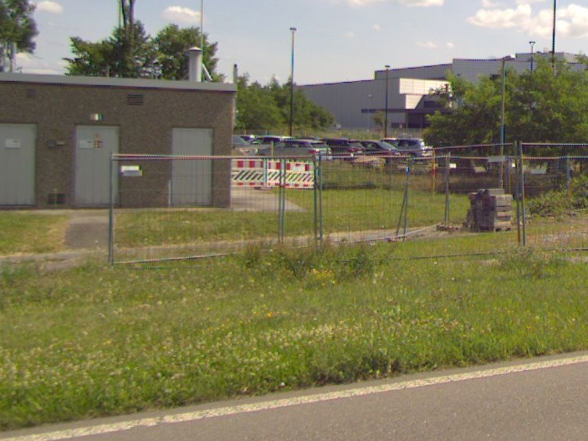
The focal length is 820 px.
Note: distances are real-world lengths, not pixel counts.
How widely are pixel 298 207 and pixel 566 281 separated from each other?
14404mm

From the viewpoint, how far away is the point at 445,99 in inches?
1420

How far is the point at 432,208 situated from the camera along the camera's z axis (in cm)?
2456

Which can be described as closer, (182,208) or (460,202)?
(182,208)

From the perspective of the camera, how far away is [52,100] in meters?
23.1

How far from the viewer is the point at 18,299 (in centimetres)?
920

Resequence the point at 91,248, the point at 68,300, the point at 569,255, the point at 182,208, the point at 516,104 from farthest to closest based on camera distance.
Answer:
1. the point at 516,104
2. the point at 182,208
3. the point at 91,248
4. the point at 569,255
5. the point at 68,300

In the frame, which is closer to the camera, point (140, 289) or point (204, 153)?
point (140, 289)

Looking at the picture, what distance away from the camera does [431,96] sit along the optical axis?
36158 mm

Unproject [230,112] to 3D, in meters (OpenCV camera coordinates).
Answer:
(-1.74, -3.02, 24.86)

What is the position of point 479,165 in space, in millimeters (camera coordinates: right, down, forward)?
(8229, -2327, 36184)

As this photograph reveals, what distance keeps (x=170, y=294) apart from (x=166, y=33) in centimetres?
6683

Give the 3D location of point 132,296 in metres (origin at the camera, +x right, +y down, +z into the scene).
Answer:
(-1.48, 0.68, 8.61)

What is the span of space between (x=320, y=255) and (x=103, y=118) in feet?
43.7

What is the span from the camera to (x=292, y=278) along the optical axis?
34.9 feet

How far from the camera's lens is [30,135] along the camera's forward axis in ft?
76.1

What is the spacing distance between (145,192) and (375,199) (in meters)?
6.40

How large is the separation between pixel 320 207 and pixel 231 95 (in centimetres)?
449

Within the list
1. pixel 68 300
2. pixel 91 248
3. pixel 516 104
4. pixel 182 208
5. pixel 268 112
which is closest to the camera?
pixel 68 300

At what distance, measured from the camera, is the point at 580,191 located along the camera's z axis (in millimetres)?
27792

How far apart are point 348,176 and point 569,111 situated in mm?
8941

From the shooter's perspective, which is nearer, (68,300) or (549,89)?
(68,300)

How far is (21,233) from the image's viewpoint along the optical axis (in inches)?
753
